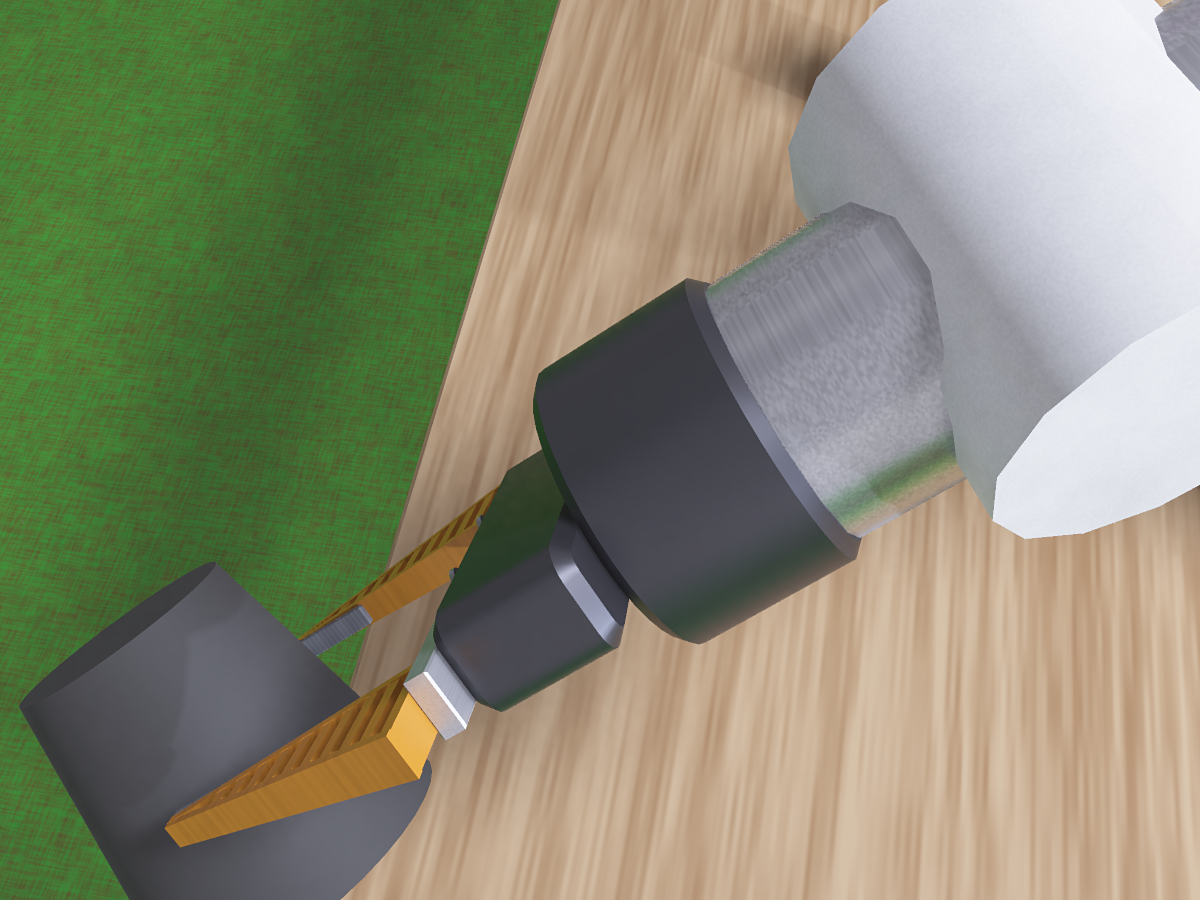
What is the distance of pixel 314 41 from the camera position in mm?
2094

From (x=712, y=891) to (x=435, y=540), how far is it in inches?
6.80

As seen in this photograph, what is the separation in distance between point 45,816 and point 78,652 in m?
1.219

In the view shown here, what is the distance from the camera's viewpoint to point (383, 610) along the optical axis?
14.87 inches

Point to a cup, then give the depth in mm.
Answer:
[195,731], 313 mm

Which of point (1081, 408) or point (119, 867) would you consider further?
point (119, 867)

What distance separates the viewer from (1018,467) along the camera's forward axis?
0.254 meters

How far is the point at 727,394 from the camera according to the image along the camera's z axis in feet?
0.888

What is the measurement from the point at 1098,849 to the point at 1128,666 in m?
0.074

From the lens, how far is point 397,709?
26.3 cm

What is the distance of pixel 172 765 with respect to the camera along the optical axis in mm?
311

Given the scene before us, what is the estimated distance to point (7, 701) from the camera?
150.3cm

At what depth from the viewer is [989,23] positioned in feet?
0.868

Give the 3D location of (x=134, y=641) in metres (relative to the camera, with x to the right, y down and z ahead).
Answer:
(-0.108, 0.045, 0.312)

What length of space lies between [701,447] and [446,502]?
0.957 feet

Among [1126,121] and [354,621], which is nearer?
[1126,121]

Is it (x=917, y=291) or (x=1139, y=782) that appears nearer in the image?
(x=917, y=291)

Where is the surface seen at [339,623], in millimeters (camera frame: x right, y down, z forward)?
(-73, 49, 378)
